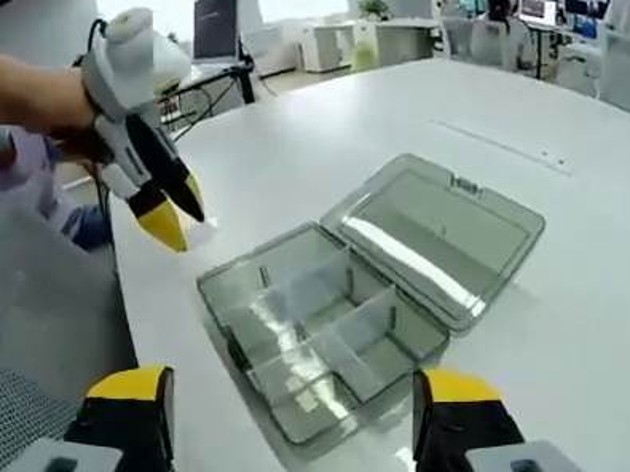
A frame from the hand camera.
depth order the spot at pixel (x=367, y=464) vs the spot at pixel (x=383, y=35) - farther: The spot at pixel (x=383, y=35)
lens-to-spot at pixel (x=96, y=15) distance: 260cm
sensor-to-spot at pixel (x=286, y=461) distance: 18cm
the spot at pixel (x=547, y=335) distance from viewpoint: 22cm
